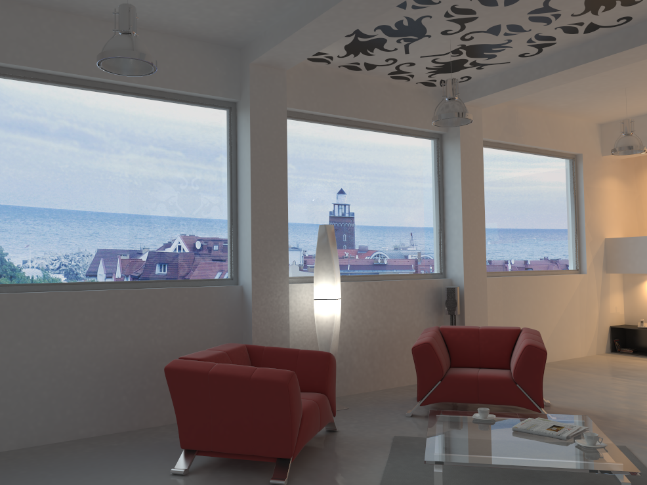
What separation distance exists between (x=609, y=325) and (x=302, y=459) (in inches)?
258

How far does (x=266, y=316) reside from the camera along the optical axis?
5.48 meters

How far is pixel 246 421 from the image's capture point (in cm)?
385

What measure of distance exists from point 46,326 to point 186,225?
1.48 meters

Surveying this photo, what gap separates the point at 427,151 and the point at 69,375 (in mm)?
4687

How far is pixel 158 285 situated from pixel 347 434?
2.11 m

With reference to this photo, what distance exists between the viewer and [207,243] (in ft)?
18.2

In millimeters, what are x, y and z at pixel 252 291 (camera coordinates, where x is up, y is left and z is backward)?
(-458, 657, -5414)

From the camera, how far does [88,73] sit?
4883 mm

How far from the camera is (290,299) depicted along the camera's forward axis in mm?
5860

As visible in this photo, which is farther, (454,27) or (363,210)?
(363,210)

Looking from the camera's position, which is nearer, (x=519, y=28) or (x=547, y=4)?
(x=547, y=4)

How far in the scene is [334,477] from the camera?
3.79 m

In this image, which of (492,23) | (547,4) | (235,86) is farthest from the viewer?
(235,86)

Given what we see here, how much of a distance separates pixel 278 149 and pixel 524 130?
4.04 m

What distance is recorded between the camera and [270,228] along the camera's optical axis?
5.55m

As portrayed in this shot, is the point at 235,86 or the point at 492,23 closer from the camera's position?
the point at 492,23

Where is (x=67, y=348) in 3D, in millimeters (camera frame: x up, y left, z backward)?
(-856, 2076, -4702)

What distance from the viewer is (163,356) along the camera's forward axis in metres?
5.13

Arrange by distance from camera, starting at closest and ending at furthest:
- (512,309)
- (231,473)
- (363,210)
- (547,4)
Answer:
(231,473), (547,4), (363,210), (512,309)

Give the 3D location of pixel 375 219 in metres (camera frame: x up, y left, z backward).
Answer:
(0.26, -0.59, -6.66)

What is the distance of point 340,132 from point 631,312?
575 cm

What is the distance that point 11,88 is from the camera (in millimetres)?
4672
